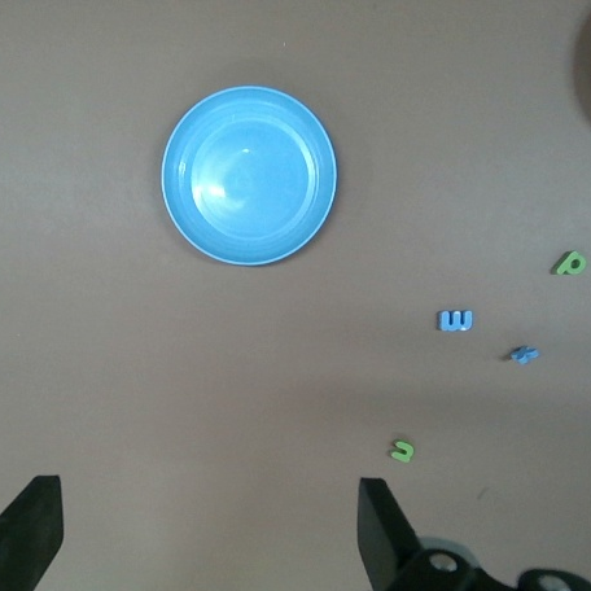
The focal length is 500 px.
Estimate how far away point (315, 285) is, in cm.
61.1
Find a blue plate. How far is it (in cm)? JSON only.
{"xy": [250, 171], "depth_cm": 58.9}
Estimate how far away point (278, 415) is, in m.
0.63
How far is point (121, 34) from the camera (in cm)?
58.0
